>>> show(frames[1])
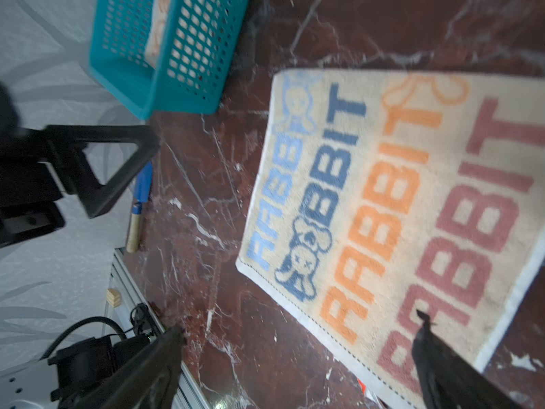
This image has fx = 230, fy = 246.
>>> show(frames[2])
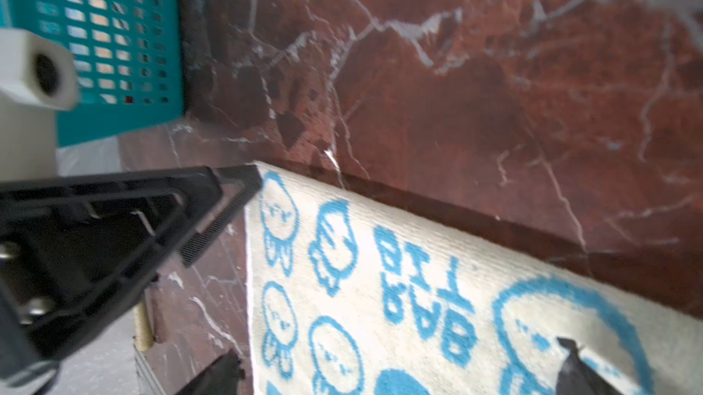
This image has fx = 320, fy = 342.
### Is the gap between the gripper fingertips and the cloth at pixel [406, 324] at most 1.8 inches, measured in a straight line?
No

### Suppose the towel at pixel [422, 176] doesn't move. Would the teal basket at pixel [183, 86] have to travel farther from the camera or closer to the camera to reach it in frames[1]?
Closer

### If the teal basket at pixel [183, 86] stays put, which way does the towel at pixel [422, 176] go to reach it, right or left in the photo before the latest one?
Left

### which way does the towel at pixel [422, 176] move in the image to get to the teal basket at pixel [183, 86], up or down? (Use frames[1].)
Up

